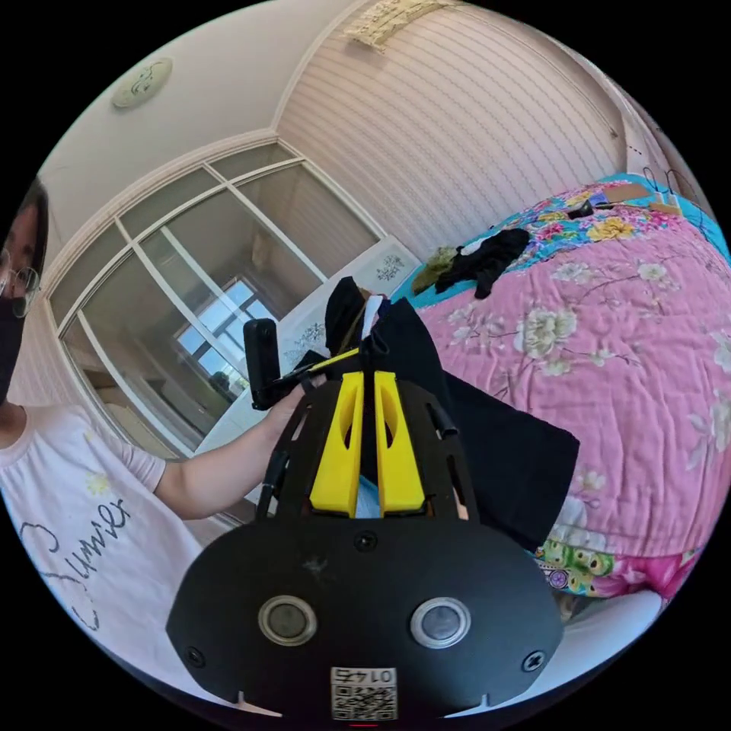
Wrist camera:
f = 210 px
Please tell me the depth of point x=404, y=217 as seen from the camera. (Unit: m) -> About 1.520 m from the camera.
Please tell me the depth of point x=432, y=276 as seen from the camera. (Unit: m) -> About 1.192 m from the camera.
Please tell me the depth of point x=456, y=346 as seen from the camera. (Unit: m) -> About 0.594 m from the camera.
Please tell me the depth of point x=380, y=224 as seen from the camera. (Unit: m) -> About 1.664 m from the camera.
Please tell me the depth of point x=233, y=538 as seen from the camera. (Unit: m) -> About 0.040 m from the camera.
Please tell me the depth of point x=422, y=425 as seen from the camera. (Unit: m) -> About 0.082 m from the camera.
